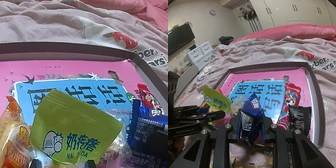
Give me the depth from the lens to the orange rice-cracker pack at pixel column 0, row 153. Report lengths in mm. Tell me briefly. It's 85mm away.
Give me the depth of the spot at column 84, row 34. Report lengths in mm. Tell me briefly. It's 361mm away.
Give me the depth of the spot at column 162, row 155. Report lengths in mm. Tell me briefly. It's 121mm away.
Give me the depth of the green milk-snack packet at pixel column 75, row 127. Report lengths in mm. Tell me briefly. It's 96mm away.
